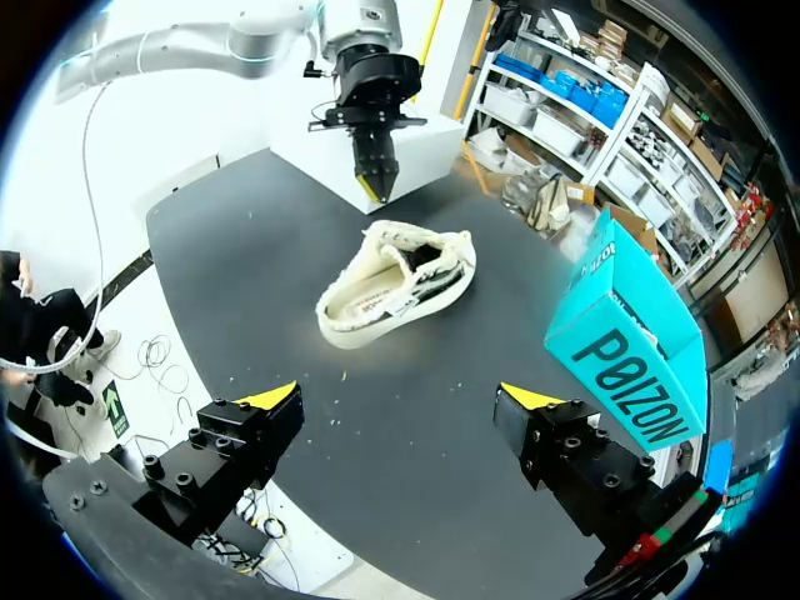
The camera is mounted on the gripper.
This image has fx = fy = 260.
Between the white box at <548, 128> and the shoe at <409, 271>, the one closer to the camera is the shoe.
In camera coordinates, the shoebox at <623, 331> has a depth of 0.26 m.
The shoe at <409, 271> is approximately 0.13 m in width.
